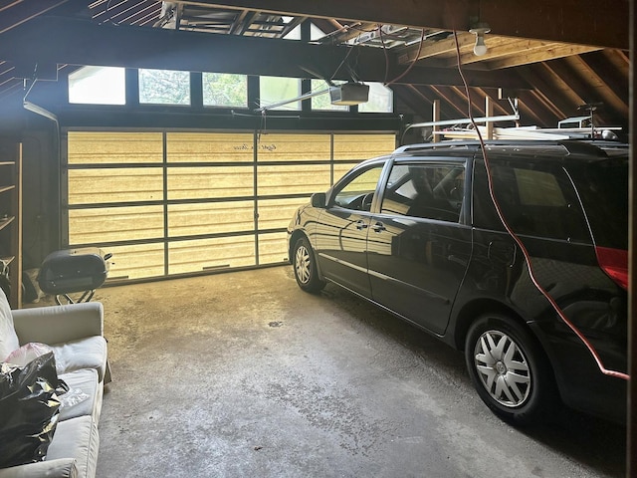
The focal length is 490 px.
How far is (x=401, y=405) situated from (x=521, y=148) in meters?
1.78

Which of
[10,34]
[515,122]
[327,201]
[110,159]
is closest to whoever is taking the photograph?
[10,34]

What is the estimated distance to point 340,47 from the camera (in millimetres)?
4465

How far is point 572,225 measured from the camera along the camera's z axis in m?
2.53

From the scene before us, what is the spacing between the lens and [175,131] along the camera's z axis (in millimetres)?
6469

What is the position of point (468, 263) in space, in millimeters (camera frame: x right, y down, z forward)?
(946, 154, 3082)

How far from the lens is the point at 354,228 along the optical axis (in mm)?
4445

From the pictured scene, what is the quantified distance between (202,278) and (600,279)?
5.17 metres

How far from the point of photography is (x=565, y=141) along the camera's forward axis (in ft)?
9.32

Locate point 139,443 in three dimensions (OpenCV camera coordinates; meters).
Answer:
(-1.00, 1.15, 2.74)

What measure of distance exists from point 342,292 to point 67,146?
3.74 m

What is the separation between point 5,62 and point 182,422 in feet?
9.85

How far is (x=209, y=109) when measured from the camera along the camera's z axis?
668cm

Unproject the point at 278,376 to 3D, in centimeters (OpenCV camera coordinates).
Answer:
(-30, 101, 358)

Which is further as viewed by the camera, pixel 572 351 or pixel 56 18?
pixel 56 18

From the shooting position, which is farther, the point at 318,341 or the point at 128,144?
the point at 128,144

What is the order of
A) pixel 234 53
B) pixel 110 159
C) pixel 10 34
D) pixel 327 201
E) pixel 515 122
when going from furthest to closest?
1. pixel 515 122
2. pixel 110 159
3. pixel 327 201
4. pixel 234 53
5. pixel 10 34

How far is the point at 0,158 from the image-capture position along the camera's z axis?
5.24 meters

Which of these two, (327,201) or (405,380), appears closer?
(405,380)

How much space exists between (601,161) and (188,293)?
4.64 m

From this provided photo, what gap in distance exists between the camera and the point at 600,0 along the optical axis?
2859 millimetres

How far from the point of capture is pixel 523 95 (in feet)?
21.0

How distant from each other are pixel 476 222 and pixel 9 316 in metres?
2.97
